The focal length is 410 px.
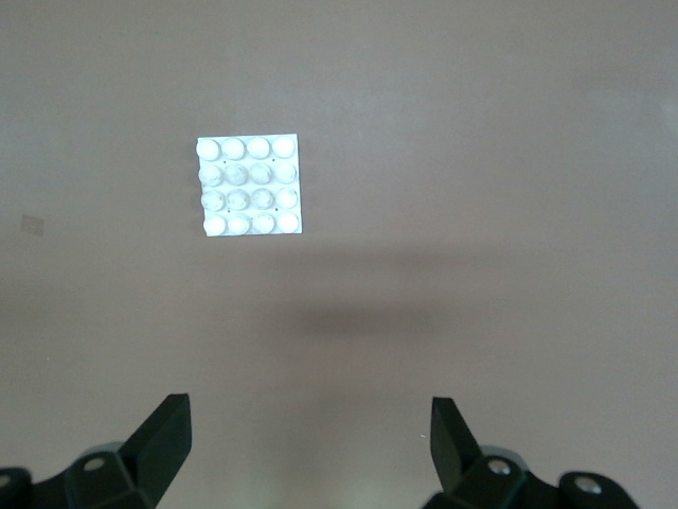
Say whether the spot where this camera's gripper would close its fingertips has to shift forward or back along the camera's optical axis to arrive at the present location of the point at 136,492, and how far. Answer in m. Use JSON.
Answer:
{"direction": "back", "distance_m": 0.075}

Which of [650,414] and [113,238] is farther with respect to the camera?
[650,414]

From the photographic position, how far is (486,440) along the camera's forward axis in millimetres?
611

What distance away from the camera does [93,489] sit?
0.318 ft

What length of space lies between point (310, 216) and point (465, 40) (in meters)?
0.292

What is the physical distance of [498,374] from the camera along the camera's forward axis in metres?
0.589

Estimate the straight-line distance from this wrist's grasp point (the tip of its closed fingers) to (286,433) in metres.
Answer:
0.498

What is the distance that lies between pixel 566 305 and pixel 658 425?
0.243 metres

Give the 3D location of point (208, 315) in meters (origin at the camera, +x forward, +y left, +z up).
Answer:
(0.577, 0.188, -0.084)

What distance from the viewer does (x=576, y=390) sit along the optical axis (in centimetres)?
59.3

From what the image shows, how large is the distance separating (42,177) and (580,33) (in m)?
0.713

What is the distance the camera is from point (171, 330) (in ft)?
1.908

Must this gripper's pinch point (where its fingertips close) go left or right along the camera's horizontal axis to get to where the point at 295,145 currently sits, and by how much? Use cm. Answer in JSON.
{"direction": "left", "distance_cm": 4.9}

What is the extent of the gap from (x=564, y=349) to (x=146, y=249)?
60.2cm

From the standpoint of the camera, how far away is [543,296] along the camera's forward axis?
0.566 metres

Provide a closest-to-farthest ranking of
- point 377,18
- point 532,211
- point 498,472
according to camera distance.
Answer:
point 498,472 → point 377,18 → point 532,211

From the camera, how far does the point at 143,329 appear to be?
0.581 meters

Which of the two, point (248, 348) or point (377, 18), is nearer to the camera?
point (377, 18)

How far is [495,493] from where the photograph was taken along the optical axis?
9.6 cm

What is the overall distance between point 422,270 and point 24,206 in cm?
54.6

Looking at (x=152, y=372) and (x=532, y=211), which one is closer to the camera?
(x=532, y=211)

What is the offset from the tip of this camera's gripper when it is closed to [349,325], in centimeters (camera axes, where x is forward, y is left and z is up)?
(41.3, -2.1, -3.7)

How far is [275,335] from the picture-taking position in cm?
58.1

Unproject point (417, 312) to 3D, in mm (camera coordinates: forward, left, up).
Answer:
(572, -106, -78)

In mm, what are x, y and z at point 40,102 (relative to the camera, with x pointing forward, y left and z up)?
(522, 387, 198)

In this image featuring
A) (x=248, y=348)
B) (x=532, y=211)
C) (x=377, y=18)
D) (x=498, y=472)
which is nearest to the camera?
(x=498, y=472)

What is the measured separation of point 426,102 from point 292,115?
17.0 centimetres
